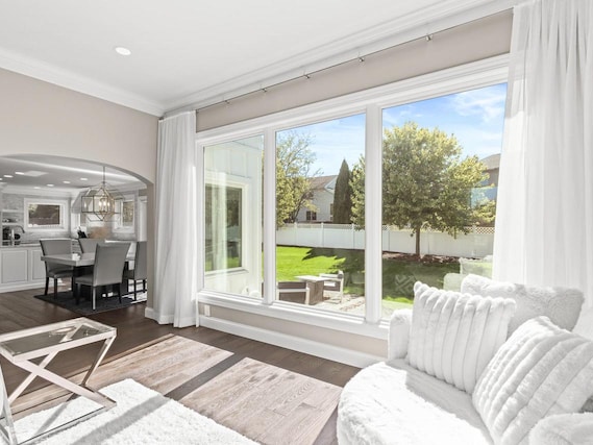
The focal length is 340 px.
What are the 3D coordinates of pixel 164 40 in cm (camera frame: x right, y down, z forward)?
(-112, -155, 292)

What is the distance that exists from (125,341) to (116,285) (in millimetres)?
2674

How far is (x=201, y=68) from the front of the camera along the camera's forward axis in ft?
11.3

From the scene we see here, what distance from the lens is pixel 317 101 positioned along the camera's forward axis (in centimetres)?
318

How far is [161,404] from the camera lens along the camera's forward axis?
227cm

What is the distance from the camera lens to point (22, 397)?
7.82 feet

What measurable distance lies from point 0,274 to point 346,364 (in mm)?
6561

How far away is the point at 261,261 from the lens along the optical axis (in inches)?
147

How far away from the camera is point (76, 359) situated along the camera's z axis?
3048 mm

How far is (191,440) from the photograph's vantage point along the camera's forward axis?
1919mm

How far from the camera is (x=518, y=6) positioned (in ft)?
7.15

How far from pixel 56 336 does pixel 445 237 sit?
9.21 feet

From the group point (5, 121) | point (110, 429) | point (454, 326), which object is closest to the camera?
point (454, 326)

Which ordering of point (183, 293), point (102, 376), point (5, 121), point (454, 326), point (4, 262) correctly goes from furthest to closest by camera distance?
point (4, 262), point (183, 293), point (5, 121), point (102, 376), point (454, 326)

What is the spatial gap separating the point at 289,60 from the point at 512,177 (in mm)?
2175

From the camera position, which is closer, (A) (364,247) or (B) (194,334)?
(A) (364,247)

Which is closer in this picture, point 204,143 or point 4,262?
point 204,143

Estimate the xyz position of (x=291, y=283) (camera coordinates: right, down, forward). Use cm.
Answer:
(-5, 64, 355)

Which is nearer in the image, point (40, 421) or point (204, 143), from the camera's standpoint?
point (40, 421)

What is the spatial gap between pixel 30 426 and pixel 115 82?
3.29 m

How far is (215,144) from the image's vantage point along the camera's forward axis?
13.8 ft

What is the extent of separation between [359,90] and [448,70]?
0.72 m

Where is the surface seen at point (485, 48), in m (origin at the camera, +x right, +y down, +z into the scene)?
(1.31, -1.21, 2.37)
